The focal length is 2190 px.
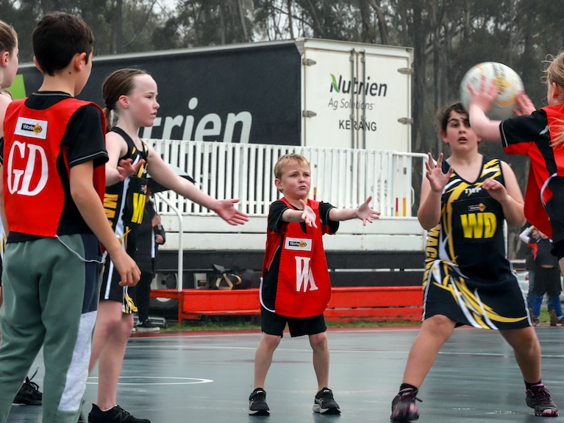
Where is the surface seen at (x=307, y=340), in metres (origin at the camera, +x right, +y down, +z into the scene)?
(0.32, 1.65, 27.85)

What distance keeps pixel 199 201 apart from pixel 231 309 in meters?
22.7

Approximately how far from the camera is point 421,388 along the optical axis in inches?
619

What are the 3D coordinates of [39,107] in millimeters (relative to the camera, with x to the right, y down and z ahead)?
(-944, -406, 8511)

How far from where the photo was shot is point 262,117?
1572 inches

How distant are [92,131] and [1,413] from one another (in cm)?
112

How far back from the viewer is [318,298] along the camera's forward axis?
45.0 feet

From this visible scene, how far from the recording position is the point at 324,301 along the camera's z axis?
13.8 metres

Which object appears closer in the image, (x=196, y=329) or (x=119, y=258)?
(x=119, y=258)

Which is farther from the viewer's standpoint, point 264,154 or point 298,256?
point 264,154

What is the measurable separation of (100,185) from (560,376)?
33.0 ft

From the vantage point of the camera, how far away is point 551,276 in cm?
3561

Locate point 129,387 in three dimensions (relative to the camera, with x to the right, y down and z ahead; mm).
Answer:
(-1088, 1250, 15558)

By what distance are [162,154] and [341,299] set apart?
400 cm

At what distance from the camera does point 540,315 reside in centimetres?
4199

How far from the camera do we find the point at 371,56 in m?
41.4

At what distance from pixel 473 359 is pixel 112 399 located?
10.5 meters

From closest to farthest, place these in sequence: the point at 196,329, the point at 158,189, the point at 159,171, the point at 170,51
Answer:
the point at 159,171 < the point at 158,189 < the point at 196,329 < the point at 170,51

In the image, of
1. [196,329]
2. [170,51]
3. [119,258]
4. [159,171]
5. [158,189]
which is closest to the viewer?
[119,258]

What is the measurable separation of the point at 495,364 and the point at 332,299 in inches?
594

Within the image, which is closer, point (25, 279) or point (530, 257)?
point (25, 279)

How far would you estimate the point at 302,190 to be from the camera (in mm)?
13899

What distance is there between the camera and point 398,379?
17270 mm
